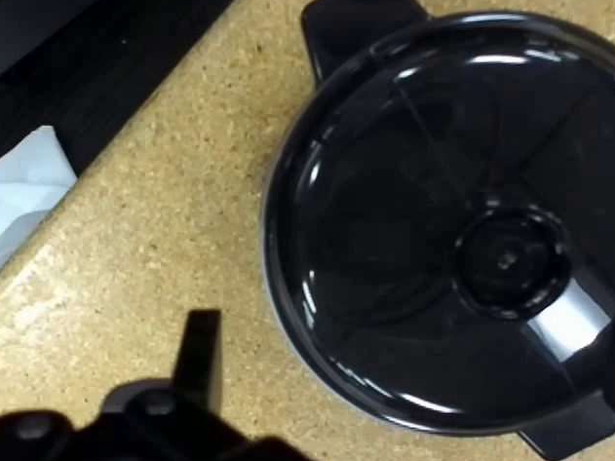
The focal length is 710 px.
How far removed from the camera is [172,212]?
0.865 feet

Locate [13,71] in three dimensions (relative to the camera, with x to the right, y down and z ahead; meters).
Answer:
(-0.388, -0.209, 0.938)

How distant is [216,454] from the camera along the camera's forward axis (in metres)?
0.096

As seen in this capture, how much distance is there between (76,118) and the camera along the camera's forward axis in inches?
39.84

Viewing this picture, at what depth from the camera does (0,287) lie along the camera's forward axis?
0.267 m

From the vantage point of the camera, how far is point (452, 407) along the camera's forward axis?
0.660ft

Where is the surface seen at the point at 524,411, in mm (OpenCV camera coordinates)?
(61, 51, 202)

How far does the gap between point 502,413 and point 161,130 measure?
0.149 m

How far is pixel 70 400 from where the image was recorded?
279 mm

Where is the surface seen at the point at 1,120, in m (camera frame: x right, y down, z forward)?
(-0.434, -0.156, 1.006)

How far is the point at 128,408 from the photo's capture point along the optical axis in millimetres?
113

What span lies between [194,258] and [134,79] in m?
0.793

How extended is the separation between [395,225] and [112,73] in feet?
2.918

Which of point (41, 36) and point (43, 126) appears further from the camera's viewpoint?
point (43, 126)

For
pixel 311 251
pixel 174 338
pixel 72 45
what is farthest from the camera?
pixel 72 45

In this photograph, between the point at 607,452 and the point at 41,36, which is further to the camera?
the point at 41,36

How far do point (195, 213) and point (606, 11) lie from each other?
162mm

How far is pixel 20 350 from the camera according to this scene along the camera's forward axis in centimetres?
27.3

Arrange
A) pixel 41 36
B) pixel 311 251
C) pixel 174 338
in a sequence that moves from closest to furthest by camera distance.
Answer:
pixel 311 251
pixel 174 338
pixel 41 36

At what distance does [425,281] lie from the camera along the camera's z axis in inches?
7.54

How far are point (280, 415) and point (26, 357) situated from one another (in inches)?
4.02

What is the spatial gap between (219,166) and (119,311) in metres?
0.069
